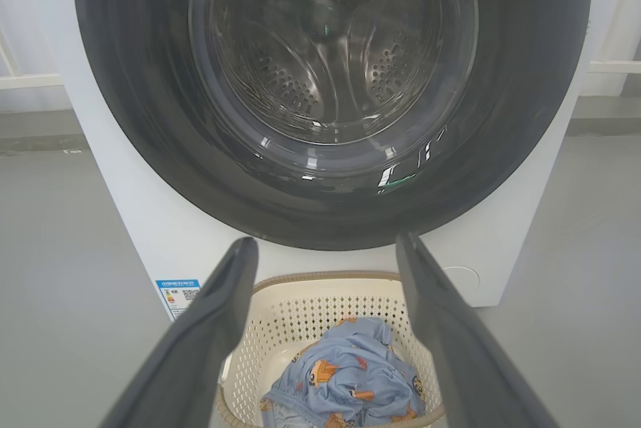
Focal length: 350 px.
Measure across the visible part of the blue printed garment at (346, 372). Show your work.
Real size ≈ 18.8 cm
Edge pixels: (280, 378), (413, 367)
Size in pixels = √((413 − 280)² + (378 − 367)²) = 133 px
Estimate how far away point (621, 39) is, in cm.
118.6
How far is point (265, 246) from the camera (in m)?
0.493
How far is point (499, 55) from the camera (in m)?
0.347
